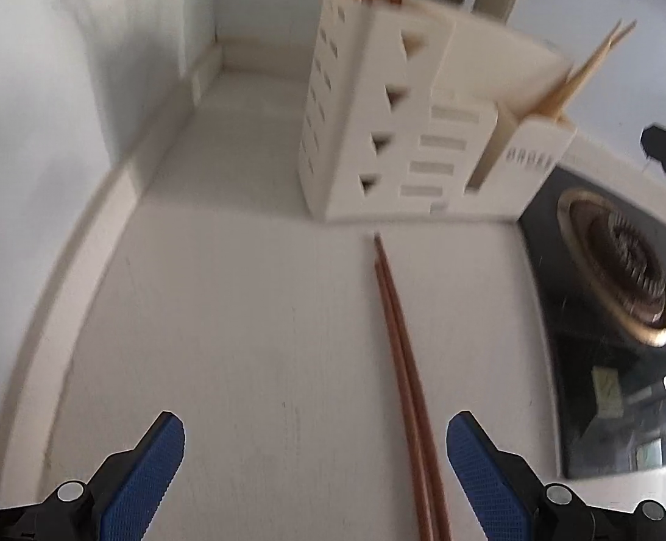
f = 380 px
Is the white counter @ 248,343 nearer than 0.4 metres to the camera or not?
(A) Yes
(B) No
A
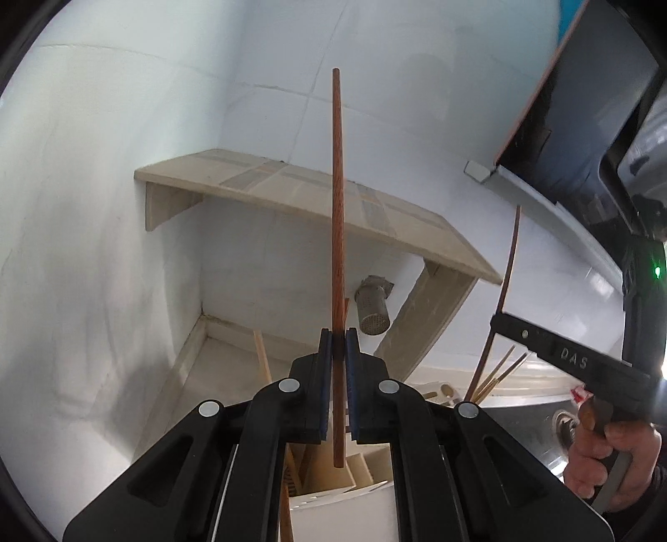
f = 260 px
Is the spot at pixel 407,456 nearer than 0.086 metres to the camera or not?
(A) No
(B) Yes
B
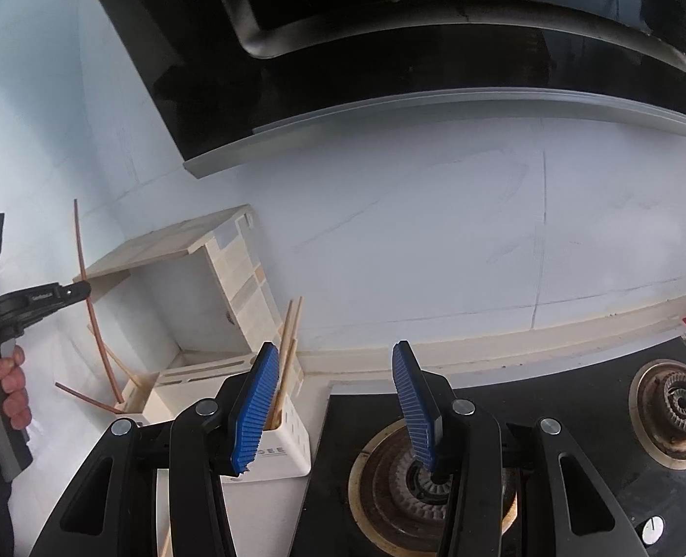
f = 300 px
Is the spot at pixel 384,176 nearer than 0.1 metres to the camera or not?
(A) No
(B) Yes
A
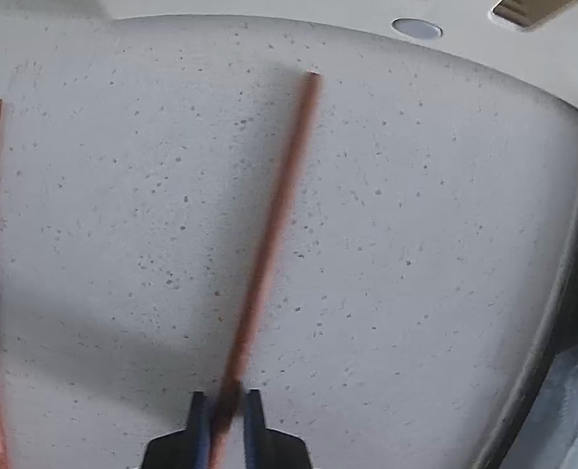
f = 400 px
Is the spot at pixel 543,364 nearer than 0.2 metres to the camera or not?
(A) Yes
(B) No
A
